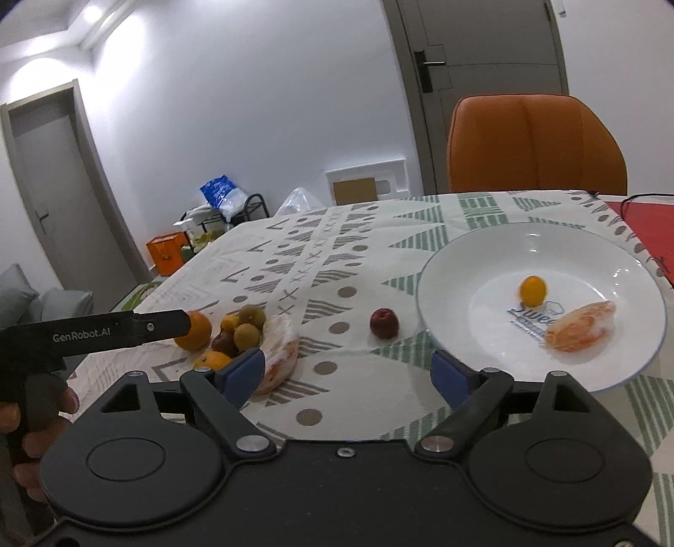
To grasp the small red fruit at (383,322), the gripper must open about 2.4 cm.
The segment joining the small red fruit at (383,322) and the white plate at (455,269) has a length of 8.1 cm.
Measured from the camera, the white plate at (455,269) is 26.8 cm away.
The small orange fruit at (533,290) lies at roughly 22.3 cm from the camera.
